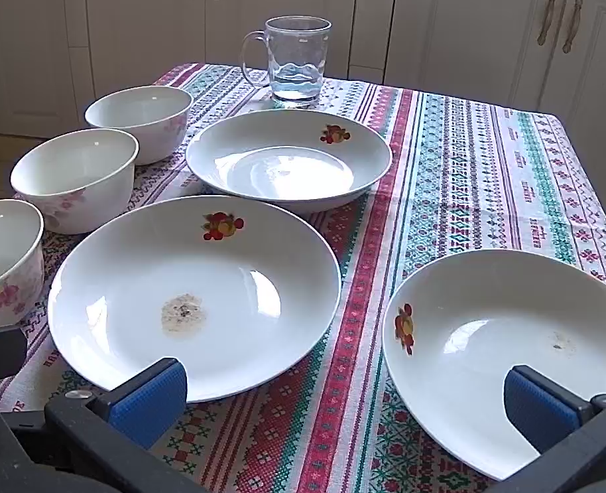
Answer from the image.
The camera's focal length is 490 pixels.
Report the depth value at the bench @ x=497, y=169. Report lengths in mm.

It's about 474mm away.

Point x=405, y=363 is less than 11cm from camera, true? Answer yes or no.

no

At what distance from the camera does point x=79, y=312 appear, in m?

0.282m, roughly.

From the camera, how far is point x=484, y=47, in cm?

Close to 99.4cm.

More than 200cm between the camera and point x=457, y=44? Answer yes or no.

no

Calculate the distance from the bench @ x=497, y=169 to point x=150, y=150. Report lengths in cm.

About 34.1cm.

